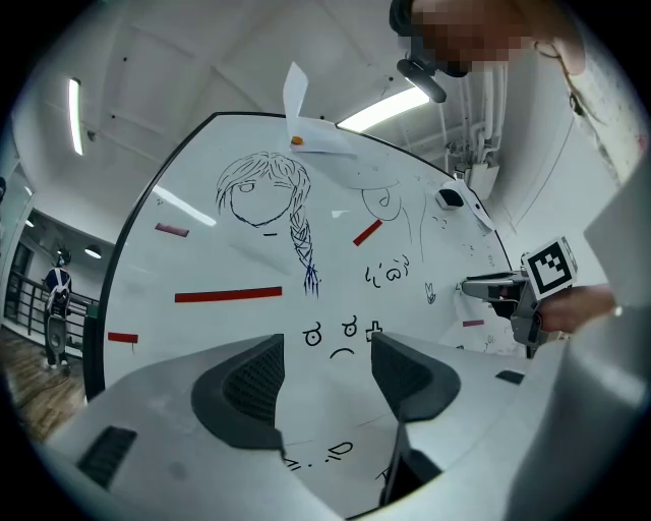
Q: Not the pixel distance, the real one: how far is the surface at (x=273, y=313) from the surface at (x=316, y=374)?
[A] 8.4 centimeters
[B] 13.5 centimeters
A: A
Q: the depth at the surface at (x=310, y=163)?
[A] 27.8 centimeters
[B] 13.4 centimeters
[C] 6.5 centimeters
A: A
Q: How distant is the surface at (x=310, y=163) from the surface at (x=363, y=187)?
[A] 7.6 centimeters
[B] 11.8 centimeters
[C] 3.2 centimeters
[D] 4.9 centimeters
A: B
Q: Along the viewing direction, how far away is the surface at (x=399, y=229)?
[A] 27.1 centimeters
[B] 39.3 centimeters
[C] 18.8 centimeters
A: A
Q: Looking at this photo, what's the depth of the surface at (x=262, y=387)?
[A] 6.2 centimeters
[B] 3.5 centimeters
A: A
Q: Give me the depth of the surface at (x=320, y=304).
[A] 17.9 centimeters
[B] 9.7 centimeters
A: A
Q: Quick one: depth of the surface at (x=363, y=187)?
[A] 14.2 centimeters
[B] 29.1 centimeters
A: B
